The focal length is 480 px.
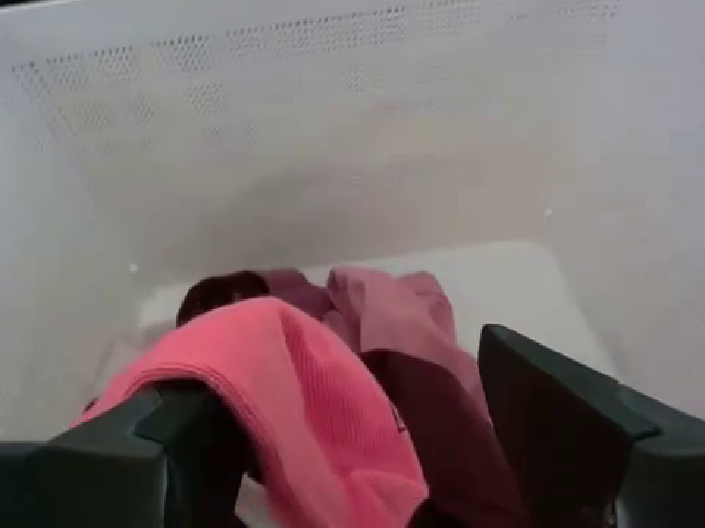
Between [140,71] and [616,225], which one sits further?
[616,225]

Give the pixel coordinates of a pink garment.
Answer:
(304, 396)

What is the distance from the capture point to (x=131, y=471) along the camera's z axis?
50mm

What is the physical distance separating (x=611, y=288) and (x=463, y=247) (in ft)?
0.308

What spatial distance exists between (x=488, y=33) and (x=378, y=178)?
0.095 metres

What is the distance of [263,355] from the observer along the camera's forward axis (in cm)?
8.6

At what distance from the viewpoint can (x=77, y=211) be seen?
272mm

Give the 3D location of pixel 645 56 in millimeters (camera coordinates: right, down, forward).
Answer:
(142, -101, 238)

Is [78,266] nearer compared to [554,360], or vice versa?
[554,360]

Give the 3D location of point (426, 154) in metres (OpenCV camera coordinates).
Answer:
(0.042, -0.063, 0.276)

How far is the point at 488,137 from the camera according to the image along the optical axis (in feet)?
0.890

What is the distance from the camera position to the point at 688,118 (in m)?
0.234

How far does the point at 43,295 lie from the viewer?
250mm

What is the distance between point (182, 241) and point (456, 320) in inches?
7.56

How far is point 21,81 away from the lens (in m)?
0.223

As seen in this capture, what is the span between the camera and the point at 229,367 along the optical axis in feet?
0.262

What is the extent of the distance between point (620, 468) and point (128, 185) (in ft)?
0.911

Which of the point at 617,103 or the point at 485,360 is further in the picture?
the point at 617,103
